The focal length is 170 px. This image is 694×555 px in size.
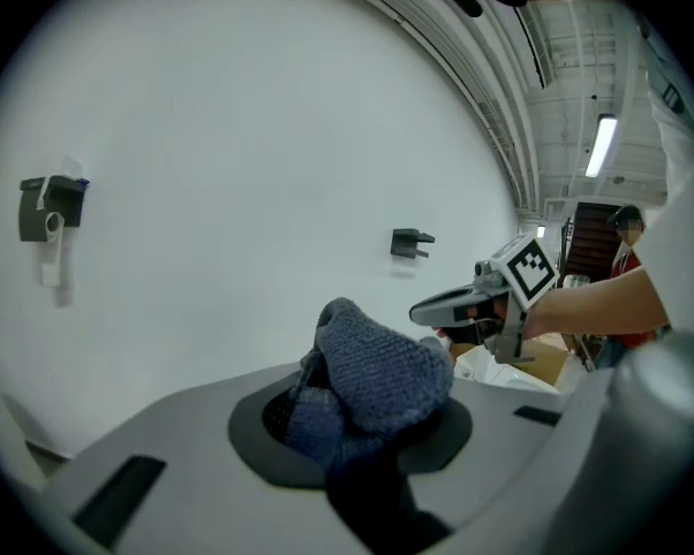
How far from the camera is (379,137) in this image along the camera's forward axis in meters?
0.55

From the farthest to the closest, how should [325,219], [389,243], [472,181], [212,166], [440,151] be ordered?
1. [472,181]
2. [440,151]
3. [389,243]
4. [325,219]
5. [212,166]

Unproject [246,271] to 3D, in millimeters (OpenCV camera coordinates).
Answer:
(-248, -16, 392)

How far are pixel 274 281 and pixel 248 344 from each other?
0.19 meters

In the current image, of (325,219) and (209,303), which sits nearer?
(209,303)

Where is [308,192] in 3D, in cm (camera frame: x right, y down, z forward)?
(-10.6, -23.5, 44.6)

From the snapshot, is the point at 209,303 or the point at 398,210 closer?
the point at 209,303

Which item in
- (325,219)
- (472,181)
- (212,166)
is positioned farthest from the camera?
(472,181)

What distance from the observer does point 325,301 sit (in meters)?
0.53

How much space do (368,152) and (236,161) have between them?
16.77 inches

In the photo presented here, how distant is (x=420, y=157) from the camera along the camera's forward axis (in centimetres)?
69.0

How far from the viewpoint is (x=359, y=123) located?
1.606ft

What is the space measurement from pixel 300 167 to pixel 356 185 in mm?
193

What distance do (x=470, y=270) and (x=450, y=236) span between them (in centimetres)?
51.4

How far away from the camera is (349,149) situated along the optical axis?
0.49 metres

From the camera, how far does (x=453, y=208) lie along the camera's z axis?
0.92m

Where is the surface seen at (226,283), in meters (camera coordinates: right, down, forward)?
(-0.290, 0.015, 0.370)

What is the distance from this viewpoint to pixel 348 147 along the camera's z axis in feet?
1.60

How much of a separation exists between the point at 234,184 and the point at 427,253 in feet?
2.26

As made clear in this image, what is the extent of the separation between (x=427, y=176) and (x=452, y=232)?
39.0 cm

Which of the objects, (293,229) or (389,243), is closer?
(293,229)

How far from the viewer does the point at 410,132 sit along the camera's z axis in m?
0.64

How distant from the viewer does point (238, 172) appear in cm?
33.7
